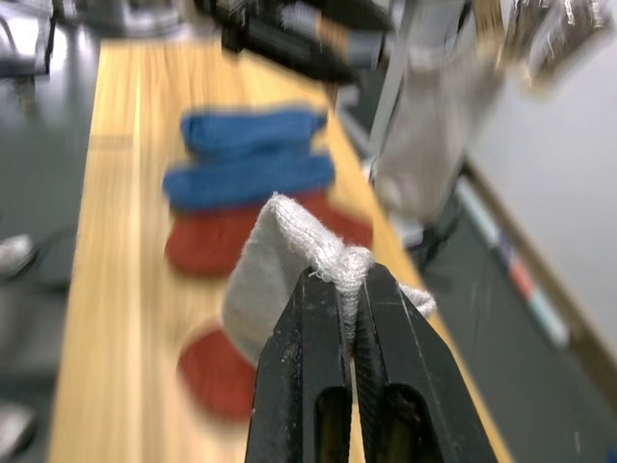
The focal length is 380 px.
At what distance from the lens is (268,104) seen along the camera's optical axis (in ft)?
1.660

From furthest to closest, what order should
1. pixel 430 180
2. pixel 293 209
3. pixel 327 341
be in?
pixel 430 180, pixel 293 209, pixel 327 341

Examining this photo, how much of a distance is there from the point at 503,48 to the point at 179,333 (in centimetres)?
30.6

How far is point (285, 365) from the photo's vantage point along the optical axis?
0.065 meters

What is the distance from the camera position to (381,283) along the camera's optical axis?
0.265ft

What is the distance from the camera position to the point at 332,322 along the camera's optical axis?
0.070 metres

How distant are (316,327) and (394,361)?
0.049ft

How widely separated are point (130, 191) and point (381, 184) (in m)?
0.254

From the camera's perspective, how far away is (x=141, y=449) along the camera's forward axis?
238 mm

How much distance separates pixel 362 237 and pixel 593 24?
21.9 centimetres

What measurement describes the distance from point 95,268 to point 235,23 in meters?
0.234

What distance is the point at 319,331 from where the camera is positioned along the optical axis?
0.223ft

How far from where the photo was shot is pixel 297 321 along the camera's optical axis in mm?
74

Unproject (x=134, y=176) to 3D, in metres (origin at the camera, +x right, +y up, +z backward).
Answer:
(-0.188, 0.056, -0.394)

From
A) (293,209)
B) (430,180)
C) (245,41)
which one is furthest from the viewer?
(430,180)

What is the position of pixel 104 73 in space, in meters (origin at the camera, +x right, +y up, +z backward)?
(-0.290, 0.216, -0.518)

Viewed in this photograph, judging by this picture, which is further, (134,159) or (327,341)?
(134,159)

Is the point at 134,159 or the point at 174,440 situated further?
the point at 134,159

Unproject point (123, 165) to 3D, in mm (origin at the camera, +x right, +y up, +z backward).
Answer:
(-204, 69, -404)

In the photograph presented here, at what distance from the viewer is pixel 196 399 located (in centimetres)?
25.0

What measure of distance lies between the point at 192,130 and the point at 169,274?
188 millimetres

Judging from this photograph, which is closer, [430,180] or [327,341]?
[327,341]

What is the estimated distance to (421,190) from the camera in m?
0.351
